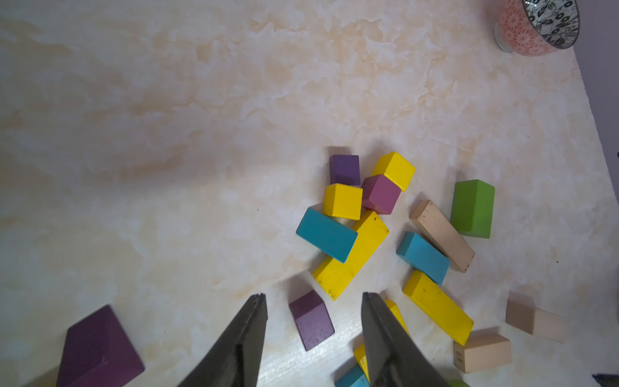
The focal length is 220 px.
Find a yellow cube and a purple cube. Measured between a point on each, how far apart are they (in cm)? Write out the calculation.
Yellow cube: pixel (342, 196), depth: about 20.8 cm
Purple cube: pixel (342, 163), depth: about 22.7 cm
Difference across the image: about 3.2 cm
Depth difference = 22.7 - 20.8 = 1.9 cm
Distance = sqrt(difference across the image^2 + depth difference^2) = sqrt(3.2^2 + 1.9^2) = 3.7 cm
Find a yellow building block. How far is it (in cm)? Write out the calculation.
Location: (422, 291)
Opposite edges: (409, 278), (469, 335)
Apparent size = sqrt((469 - 409)^2 + (335 - 278)^2) = 83 px
Real size: about 9.4 cm
Distance = focal length * real size / apparent size = 220 * 9.4 / 83 = 24.9 cm
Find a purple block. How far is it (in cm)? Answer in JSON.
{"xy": [100, 362], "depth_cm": 14.4}
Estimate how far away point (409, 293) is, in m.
0.238
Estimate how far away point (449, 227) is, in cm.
25.9
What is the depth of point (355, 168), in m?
0.231
